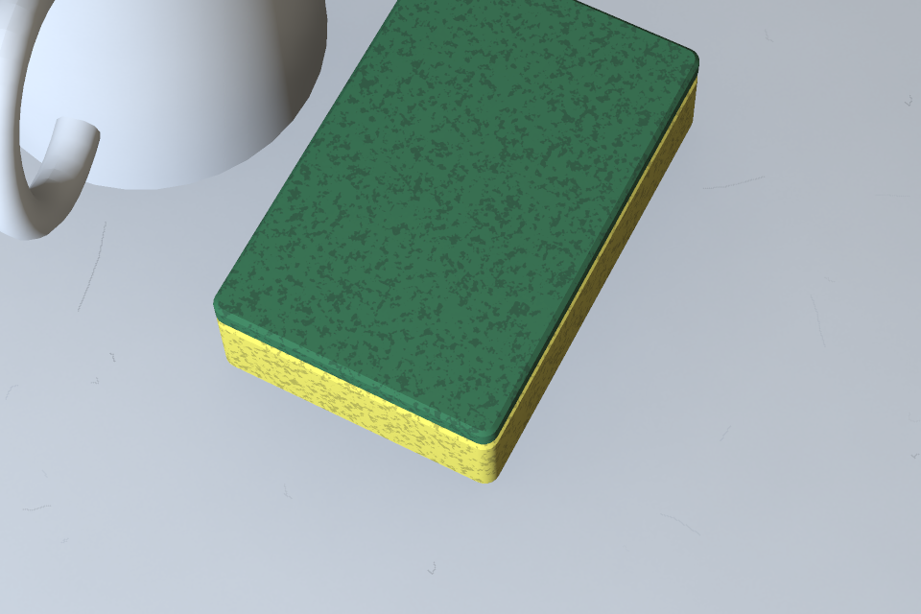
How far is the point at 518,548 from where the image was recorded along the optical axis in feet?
1.79

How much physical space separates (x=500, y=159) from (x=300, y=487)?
0.08 m

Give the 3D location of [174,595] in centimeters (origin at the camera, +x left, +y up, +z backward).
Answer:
(5.9, -5.9, -54.5)

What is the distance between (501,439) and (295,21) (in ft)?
0.33

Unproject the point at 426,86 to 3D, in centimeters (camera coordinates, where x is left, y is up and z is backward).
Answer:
(0.7, 4.7, -56.2)

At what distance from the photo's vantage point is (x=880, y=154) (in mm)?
585

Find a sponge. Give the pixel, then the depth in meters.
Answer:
[459,220], 0.548 meters

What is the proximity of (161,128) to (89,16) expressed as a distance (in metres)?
0.05

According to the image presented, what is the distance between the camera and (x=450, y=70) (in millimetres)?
564

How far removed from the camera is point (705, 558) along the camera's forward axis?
54.5 cm

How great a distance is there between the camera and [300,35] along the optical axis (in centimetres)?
57.1

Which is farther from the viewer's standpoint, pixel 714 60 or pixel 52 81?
pixel 714 60

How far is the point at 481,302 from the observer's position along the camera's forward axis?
1.772 feet

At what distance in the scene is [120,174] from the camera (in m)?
0.58

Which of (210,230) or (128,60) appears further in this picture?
(210,230)

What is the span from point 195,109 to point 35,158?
50mm

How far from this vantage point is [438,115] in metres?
0.56
